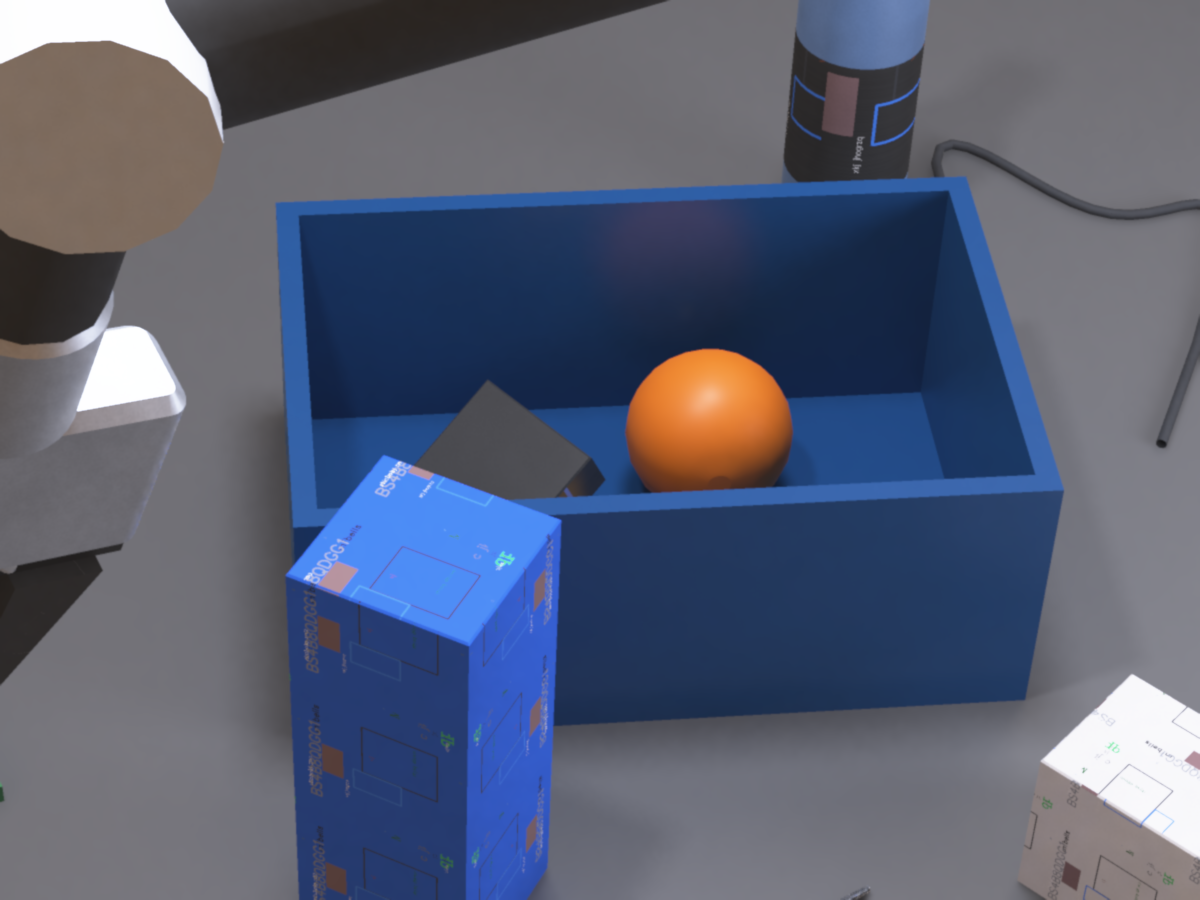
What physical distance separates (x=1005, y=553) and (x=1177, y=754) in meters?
0.110

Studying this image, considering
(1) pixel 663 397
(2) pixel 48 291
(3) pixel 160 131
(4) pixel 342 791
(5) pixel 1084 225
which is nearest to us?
(3) pixel 160 131

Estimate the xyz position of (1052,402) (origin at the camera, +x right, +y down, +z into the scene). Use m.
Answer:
(0.208, -0.022, 1.466)

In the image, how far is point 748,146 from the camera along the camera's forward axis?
1601 mm

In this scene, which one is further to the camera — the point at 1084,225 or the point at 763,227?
the point at 1084,225

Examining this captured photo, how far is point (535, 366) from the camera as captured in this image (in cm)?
142.8

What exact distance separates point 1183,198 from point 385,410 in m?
0.427

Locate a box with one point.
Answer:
(423,693)

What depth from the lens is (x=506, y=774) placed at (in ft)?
3.812

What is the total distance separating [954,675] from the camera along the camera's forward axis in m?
1.313

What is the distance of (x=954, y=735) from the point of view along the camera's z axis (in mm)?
1311

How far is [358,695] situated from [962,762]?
0.297 m

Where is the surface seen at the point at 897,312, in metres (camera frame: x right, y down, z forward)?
(0.133, -0.062, 1.429)

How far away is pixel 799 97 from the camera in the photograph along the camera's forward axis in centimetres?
148.7

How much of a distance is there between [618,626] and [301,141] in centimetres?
42.0

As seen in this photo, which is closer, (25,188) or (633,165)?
(25,188)

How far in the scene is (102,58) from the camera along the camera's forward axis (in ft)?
2.196

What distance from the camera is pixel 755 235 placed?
1.390m
